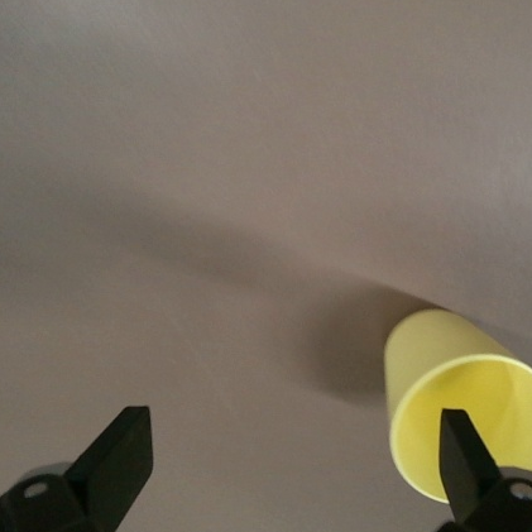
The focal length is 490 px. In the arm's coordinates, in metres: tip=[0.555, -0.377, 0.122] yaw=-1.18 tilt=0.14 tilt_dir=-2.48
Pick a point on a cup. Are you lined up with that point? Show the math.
Cup: pixel (444, 362)
Going straight down, the gripper lands at: (299, 321)
Gap right in the picture: about 0.058 m
Gap up in the picture: about 0.012 m (as if seen from straight overhead; perspective puts the point's pixel below the landing spot)
Picture right, in the arm's axes = (cos(yaw), sin(yaw)) = (cos(-1.18), sin(-1.18)) = (0.381, -0.925)
Picture up, in the arm's axes = (-sin(yaw), cos(yaw)) = (0.925, 0.381)
Move = gap right * picture right + gap up * picture up = 0.058 * (0.381, -0.925) + 0.012 * (0.925, 0.381) = (0.033, -0.049) m
New position = tip + move = (0.555, -0.377) + (0.033, -0.049) = (0.588, -0.426) m
Length of the move = sqrt(0.033^2 + (-0.049)^2) = 0.059 m
Lined up (within 0.02 m)? 0.059 >= 0.02, so no
